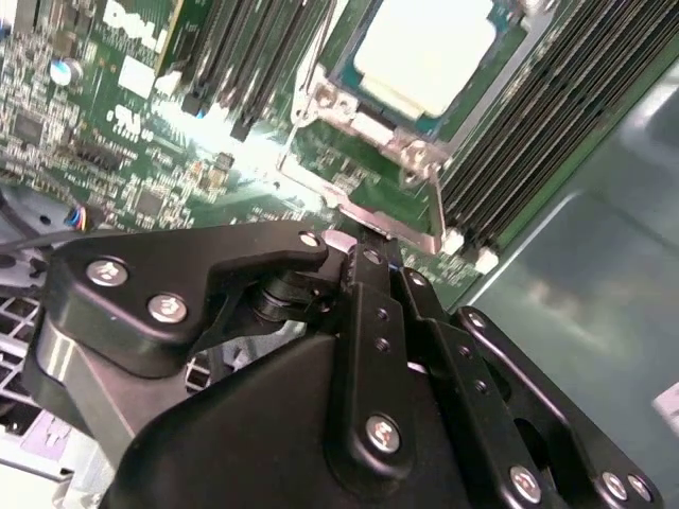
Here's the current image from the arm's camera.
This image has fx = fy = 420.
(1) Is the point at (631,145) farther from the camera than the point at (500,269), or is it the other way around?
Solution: the point at (500,269)
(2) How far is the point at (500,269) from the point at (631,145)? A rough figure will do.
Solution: about 77 millimetres
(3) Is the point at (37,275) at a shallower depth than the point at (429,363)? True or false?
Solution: false
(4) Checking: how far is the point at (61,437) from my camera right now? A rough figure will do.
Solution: about 183 millimetres
